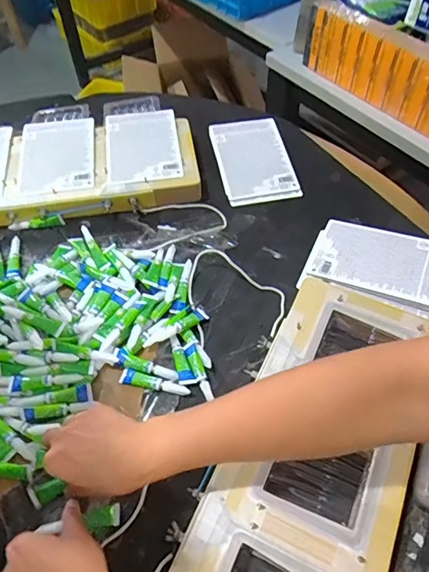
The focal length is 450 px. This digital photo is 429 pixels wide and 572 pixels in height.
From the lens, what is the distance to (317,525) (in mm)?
405

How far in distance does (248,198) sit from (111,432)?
429 millimetres

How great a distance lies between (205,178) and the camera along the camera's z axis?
28.93 inches

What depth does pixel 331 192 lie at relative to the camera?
0.70 meters

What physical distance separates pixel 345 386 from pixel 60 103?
0.77m

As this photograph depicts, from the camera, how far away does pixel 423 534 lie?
0.43m

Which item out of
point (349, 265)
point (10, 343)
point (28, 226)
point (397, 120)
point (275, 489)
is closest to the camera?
point (275, 489)

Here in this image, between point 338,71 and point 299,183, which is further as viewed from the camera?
point 338,71

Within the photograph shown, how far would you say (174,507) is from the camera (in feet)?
1.47

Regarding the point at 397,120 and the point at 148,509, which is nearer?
the point at 148,509

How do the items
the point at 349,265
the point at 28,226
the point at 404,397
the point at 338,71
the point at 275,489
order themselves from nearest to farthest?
the point at 404,397 < the point at 275,489 < the point at 349,265 < the point at 28,226 < the point at 338,71

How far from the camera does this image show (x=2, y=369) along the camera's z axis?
51.9 cm

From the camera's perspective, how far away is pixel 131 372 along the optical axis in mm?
520

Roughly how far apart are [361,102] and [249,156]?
0.27 meters

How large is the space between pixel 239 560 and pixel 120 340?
0.26m

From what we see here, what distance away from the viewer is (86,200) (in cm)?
66.0

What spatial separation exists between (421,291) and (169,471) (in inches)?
14.85

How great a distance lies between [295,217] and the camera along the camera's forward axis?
0.68 meters

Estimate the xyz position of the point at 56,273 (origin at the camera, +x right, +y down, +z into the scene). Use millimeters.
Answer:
(-205, -17, 580)

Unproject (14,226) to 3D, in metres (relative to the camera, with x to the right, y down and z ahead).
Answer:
(-0.297, -0.089, 0.663)

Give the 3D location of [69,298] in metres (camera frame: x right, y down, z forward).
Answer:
(-0.186, 0.016, 0.574)

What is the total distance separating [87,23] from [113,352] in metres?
2.37

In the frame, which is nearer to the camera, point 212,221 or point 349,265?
point 349,265
